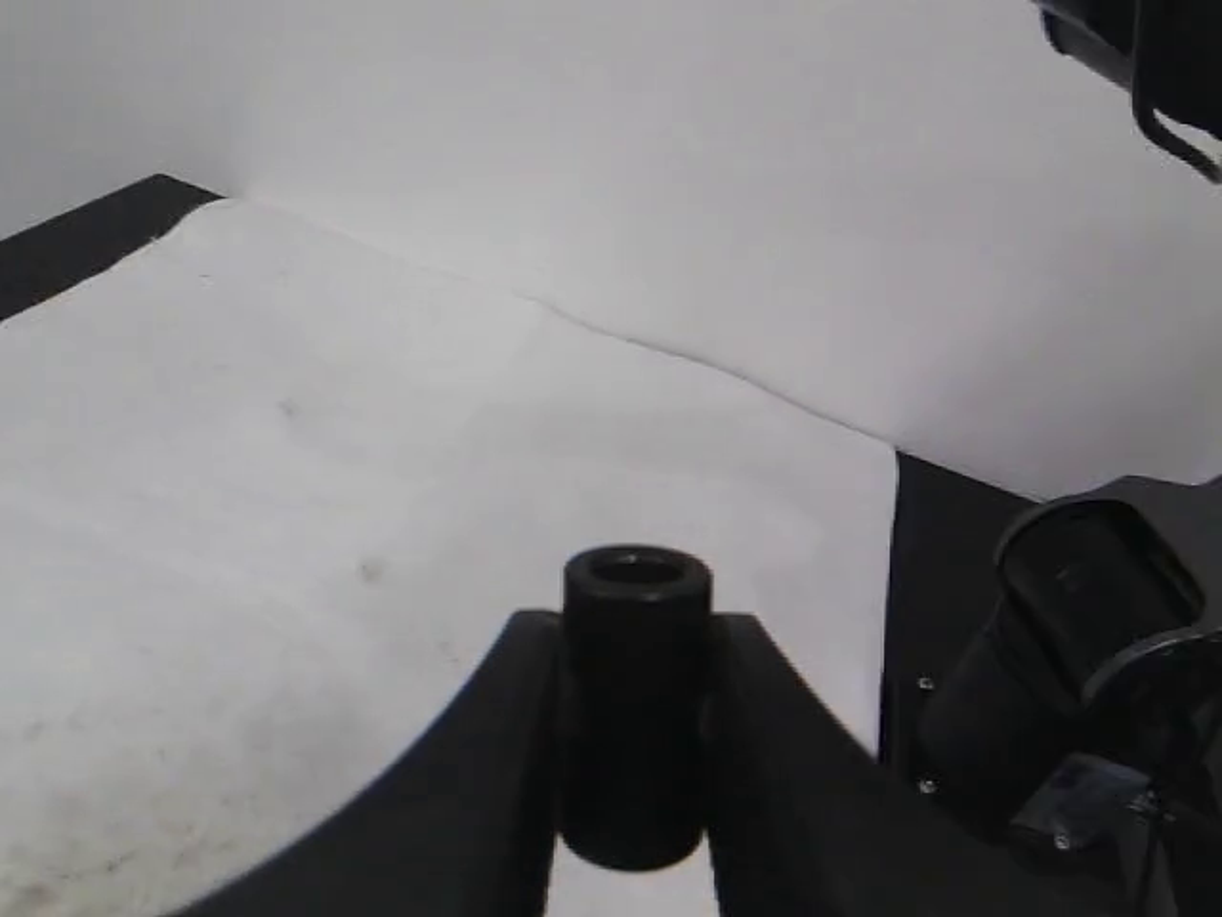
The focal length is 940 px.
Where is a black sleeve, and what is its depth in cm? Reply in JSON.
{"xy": [632, 747], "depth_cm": 10.3}
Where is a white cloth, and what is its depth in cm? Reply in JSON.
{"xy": [380, 499], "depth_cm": 55.3}
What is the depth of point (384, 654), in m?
0.468
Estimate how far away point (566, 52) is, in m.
0.619
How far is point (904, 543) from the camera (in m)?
0.635
